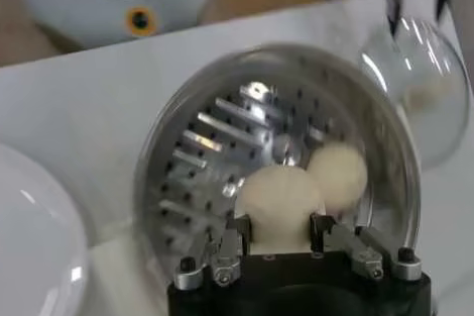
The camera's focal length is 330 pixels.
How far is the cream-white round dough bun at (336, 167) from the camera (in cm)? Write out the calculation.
True span ≈ 7.6 cm
Edge pixels: (326, 144), (354, 204)
Apparent span = √((354 − 326)² + (204 − 144)²) = 66 px
Depth = focal length × true span / apparent span = 330 × 7.6 / 66 = 38.0 cm
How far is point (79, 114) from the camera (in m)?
0.44
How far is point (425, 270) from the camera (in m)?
0.65
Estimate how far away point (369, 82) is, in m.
0.35
